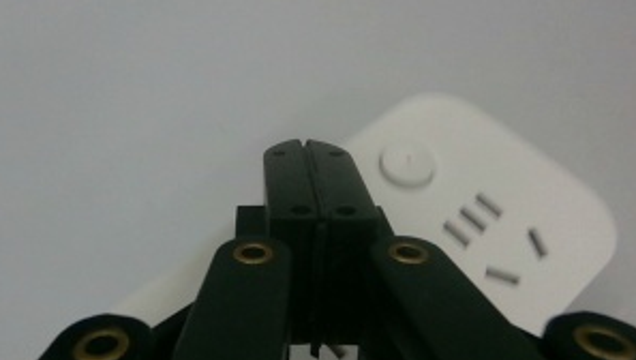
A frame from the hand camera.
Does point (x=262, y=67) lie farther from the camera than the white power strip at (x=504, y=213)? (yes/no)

Yes

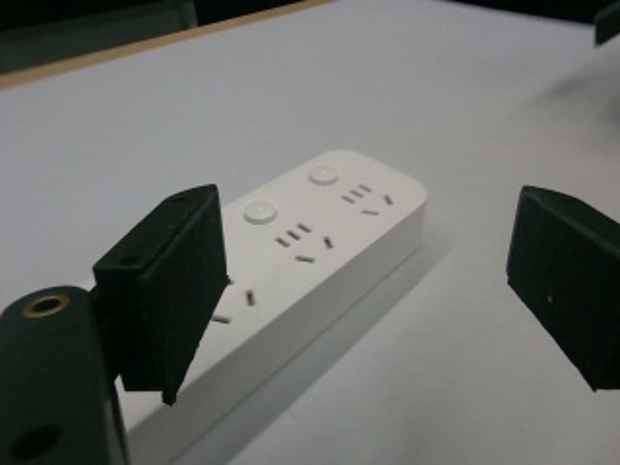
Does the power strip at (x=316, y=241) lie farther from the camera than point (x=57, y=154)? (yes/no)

No

